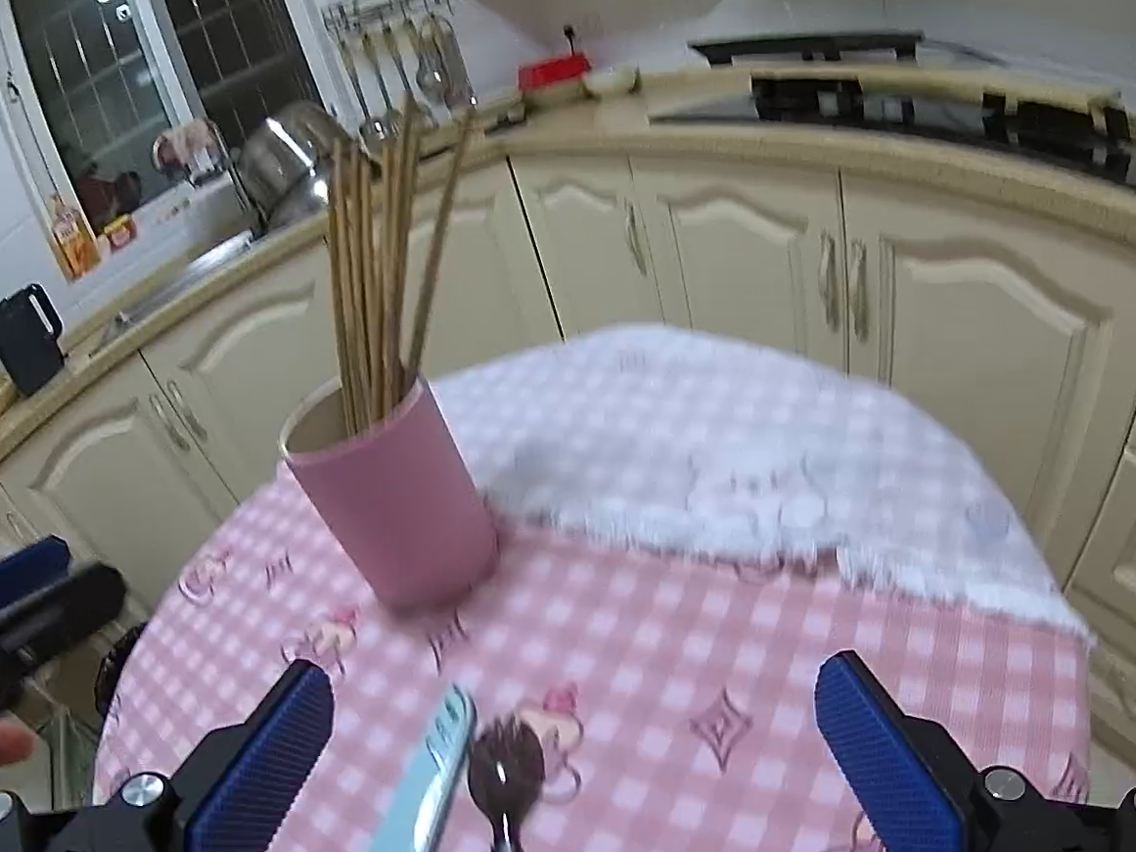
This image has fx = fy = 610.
How long is the pink cup, as best you can tell? Use mm. Digits only.
Answer:
137
i need the depth for the cloth seen at <655, 436>
Use mm. Digits only.
Answer:
374
Measure the cloth seen at <655, 436> to the pink cup seen at <393, 490>, straight line. Use mm. Digits only.
Answer:
171
How wide is the pink cup from the gripper's point of view? Use mm. Digits only.
Answer:
76
Quick one: depth of the pink cup? Use mm. Digits only.
Answer:
272
distance from camera to the black stove? Use mm. Digits only.
Answer:
501
